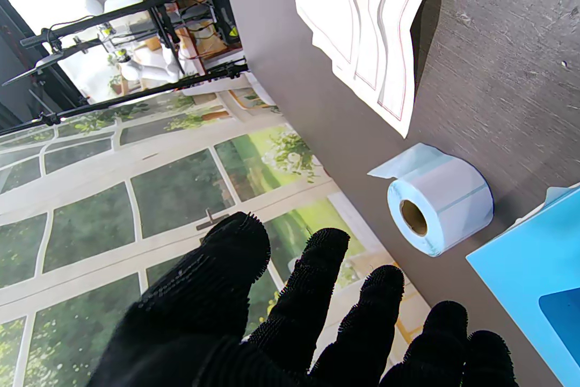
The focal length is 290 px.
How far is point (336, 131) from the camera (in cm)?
52.7
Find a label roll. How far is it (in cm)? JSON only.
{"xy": [440, 203], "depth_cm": 26.5}
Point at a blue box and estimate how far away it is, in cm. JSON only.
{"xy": [569, 279], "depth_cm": 16.9}
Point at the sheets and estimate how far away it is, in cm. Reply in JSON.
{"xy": [371, 49], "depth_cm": 33.0}
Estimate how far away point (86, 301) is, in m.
0.494
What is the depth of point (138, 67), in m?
2.232
